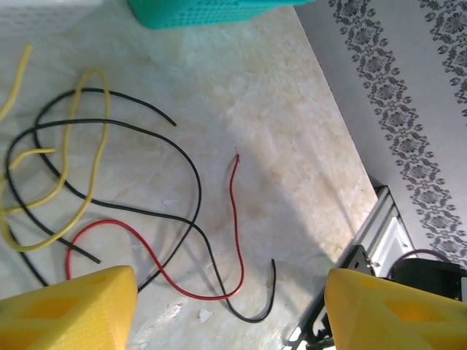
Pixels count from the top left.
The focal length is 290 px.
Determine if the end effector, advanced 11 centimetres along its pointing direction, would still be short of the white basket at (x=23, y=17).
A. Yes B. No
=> A
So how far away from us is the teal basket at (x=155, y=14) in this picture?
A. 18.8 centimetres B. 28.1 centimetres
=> B
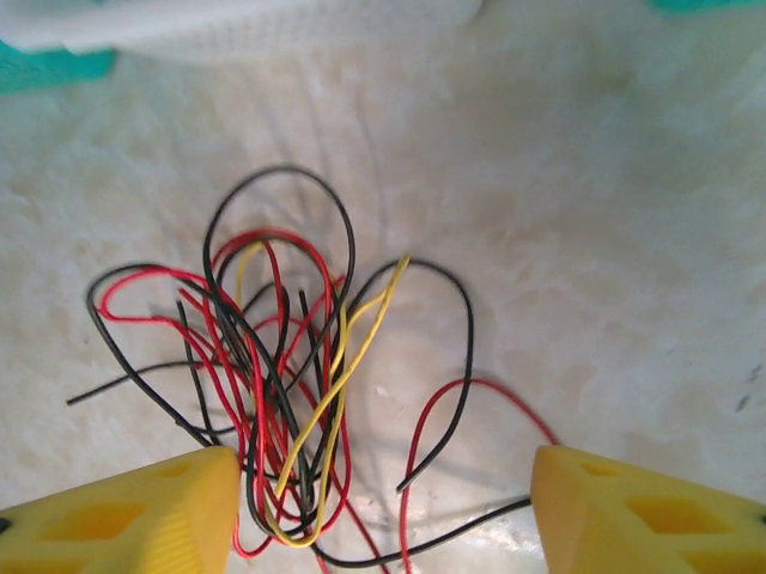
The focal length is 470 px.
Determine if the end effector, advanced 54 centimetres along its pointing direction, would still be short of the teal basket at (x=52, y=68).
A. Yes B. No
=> B
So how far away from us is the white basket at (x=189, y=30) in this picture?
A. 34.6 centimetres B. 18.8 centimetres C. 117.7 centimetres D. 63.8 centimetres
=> B
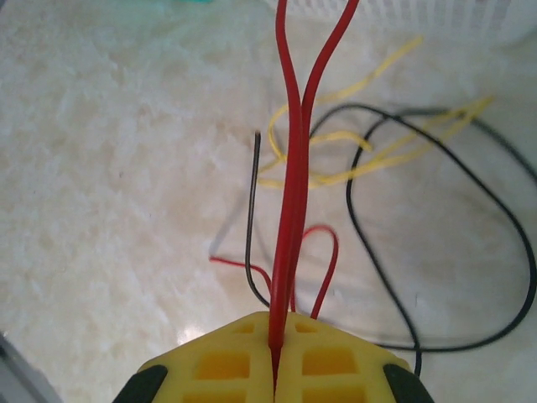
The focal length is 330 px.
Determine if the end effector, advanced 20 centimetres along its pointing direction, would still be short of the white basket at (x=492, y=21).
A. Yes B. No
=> B
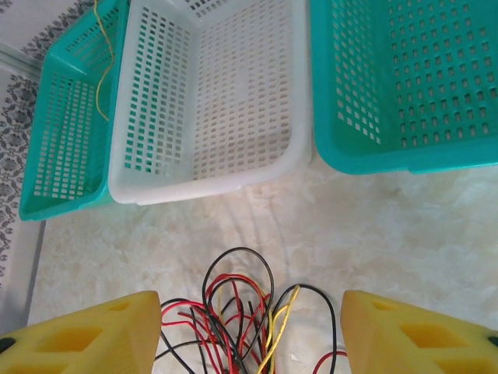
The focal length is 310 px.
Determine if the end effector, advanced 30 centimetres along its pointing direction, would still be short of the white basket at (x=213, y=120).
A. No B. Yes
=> B
